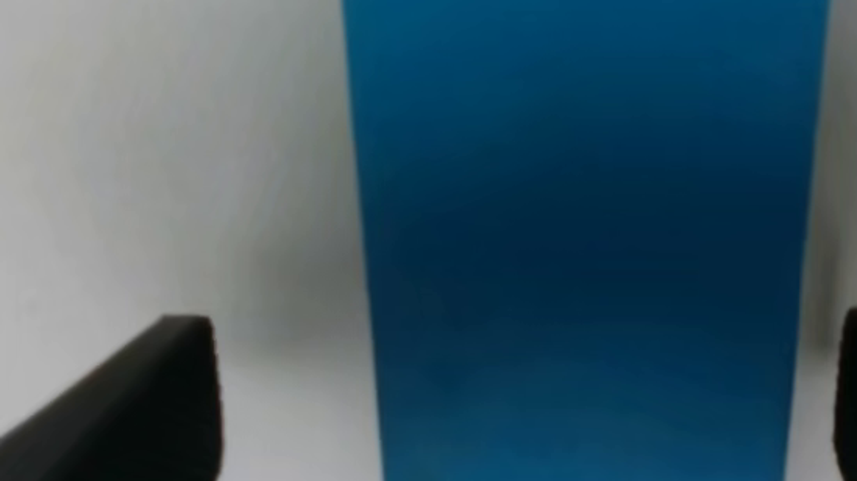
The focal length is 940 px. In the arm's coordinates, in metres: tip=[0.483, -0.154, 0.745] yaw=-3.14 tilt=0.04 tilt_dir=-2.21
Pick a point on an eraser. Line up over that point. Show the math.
Eraser: at (586, 147)
Going straight down, the gripper lands at: (535, 362)
Offset right in the picture ≈ 0.005 m
Offset up in the picture ≈ 0.032 m
Picture right, in the arm's axes = (cos(yaw), sin(yaw)) = (cos(-3.14), sin(-3.14)) = (-1.000, -0.002)
Picture up, in the arm's axes = (-sin(yaw), cos(yaw)) = (0.002, -1.000)
Move = offset right * picture right + offset up * picture up = 0.005 * (-1.000, -0.002) + 0.032 * (0.002, -1.000) = (-0.005, -0.032) m
New position = tip + move = (0.483, -0.154) + (-0.005, -0.032) = (0.478, -0.186) m
Length of the move = sqrt((-0.005)^2 + (-0.032)^2) = 0.032 m
Lined up already (within 0.02 m)? 0.032 >= 0.02, so no
